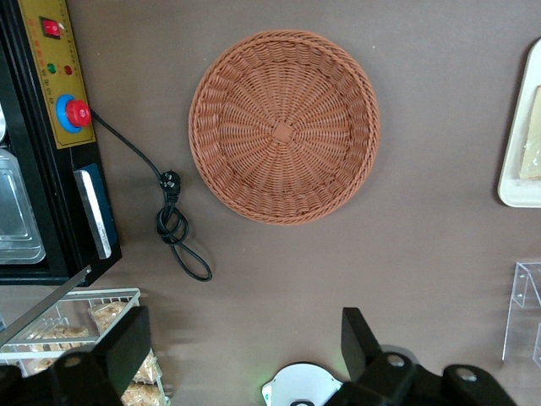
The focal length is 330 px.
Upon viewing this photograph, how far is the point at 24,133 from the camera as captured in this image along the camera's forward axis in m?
0.445

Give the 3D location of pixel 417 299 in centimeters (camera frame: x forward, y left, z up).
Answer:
(63.2, -27.9, -17.7)

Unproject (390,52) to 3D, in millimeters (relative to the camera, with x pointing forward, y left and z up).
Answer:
(501, -182, 239)

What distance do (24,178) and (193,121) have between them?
25.6cm

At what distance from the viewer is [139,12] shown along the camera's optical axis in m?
0.514

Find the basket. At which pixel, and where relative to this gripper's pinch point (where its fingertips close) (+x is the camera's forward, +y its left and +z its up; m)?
[284, 124], offset (0.371, -0.031, 0.187)

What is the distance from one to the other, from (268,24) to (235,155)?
20.9cm

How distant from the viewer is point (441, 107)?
20.45 inches

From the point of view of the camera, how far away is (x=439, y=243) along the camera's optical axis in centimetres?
59.2

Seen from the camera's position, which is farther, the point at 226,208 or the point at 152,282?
the point at 152,282

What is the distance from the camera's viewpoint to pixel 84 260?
0.532 metres

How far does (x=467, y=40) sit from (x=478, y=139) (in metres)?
0.151

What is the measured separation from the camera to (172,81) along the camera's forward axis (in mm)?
543

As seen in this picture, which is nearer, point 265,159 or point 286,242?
point 265,159

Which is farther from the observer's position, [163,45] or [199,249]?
[199,249]

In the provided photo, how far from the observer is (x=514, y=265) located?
1.944 ft

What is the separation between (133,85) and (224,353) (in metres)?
0.569

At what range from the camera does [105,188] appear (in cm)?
60.6
